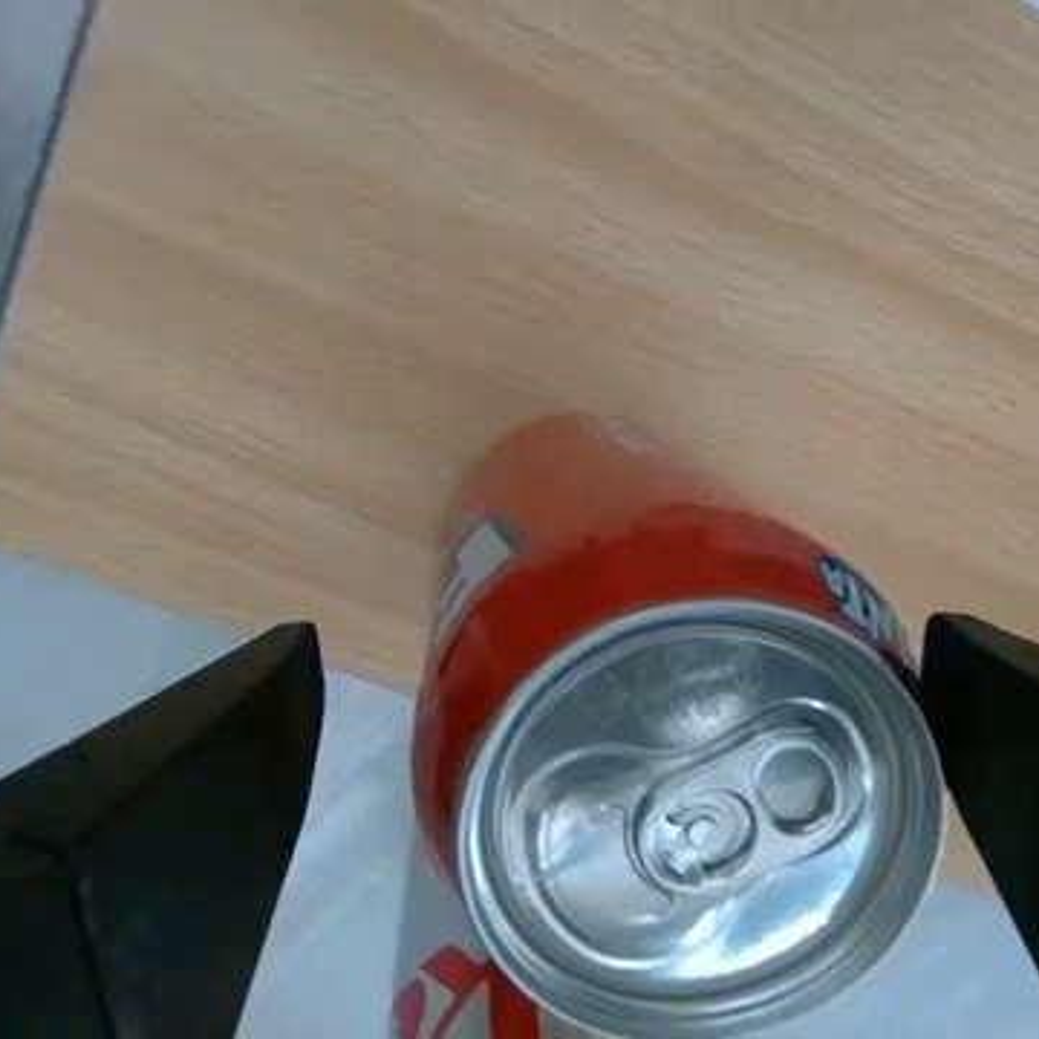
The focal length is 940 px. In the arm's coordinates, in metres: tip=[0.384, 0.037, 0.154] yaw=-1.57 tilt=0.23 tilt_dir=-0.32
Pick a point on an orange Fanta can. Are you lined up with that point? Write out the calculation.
Orange Fanta can: pixel (676, 734)
Going straight down, the gripper lands at: (621, 679)
Gap right in the image ≈ 0.006 m
Gap up in the image ≈ -0.005 m
Image right, in the arm's axes = (cos(yaw), sin(yaw)) = (cos(-1.57), sin(-1.57)) = (0.001, -1.000)
Image up, in the arm's axes = (-sin(yaw), cos(yaw)) = (1.000, 0.001)
Move = gap right · image right + gap up · image up = 0.006 · (0.001, -1.000) + (-0.005) · (1.000, 0.001) = (-0.005, -0.006) m
New position = tip + move = (0.384, 0.037) + (-0.005, -0.006) = (0.379, 0.031) m
Distance to move = √((-0.005)² + (-0.006)²) = 0.008 m
Lined up (within 0.02 m)? 0.008 < 0.02, so yes
